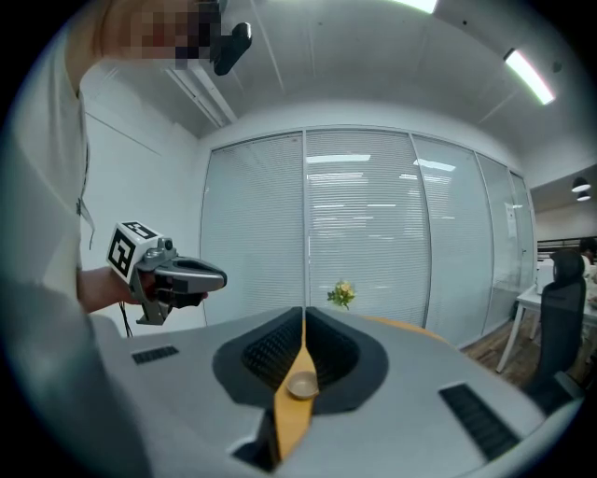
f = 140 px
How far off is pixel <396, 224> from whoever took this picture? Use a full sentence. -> Pixel <396, 224> has a depth from the camera of 104.0 cm.
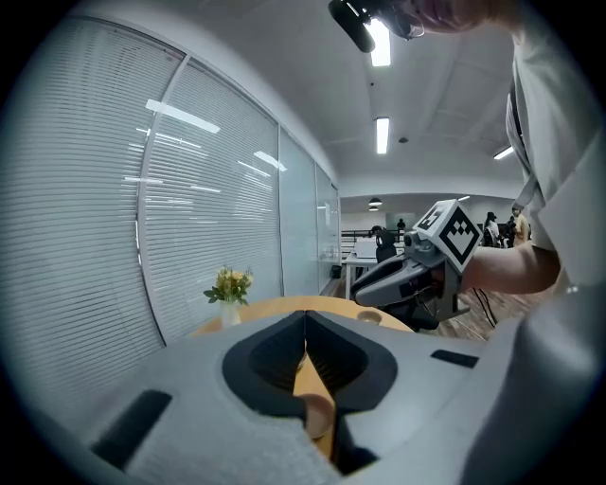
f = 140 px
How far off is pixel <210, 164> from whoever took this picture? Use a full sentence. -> Pixel <210, 164> has a depth from the camera of 71.4 cm.
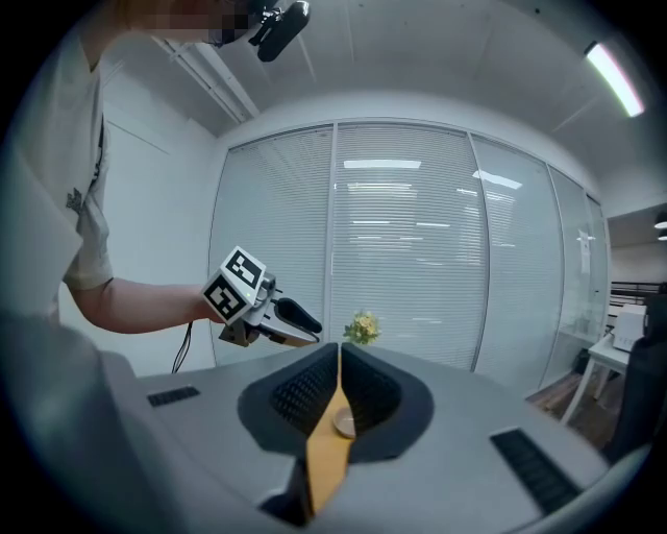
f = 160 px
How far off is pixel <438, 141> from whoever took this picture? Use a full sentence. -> Pixel <438, 141> has a depth from the camera of 88.7 cm.
